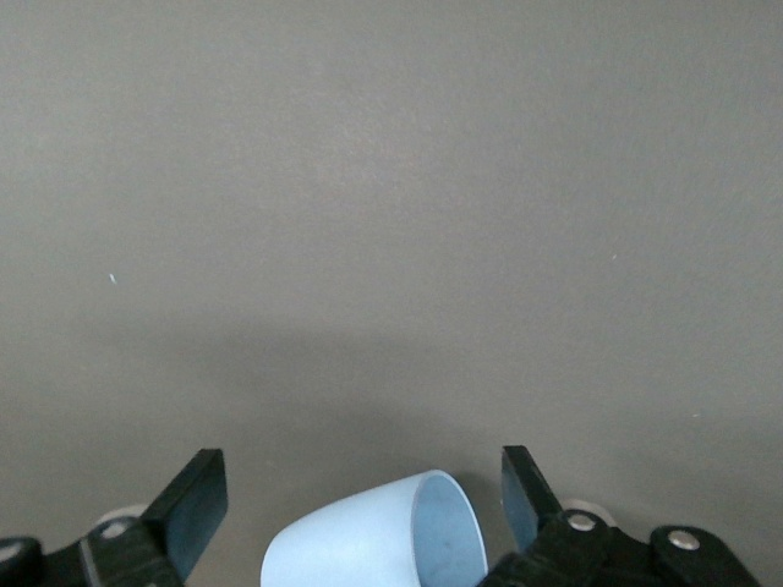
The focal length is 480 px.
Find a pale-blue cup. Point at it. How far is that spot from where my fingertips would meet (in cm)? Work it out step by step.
Where the fingertips would meet: pixel (365, 478), depth: about 16.4 cm
Pale-blue cup: pixel (381, 538), depth: about 21.5 cm
Forward = object depth - fingertip depth = 21.5 - 16.4 = 5.1 cm
Right of the fingertips: about 0.4 cm
Down from the fingertips: about 4.7 cm
Straight-line distance = sqrt(forward^2 + right^2 + down^2) = sqrt(5.1^2 + 0.4^2 + 4.7^2) = 6.9 cm
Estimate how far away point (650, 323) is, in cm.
23.3
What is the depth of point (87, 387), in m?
0.37
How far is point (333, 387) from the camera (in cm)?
29.4
